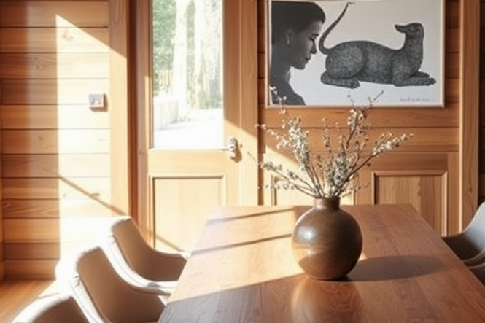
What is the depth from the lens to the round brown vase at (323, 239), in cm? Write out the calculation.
Edge pixels: (327, 198), (327, 281)
Real size parallel to the image plane ≈ 26.9 cm
Size in pixels = 281 - 198 = 83 px
Focal length ≈ 860 px
Distance = focal length · real size / size in pixels = 860 · 26.9 / 83 = 278.7 cm
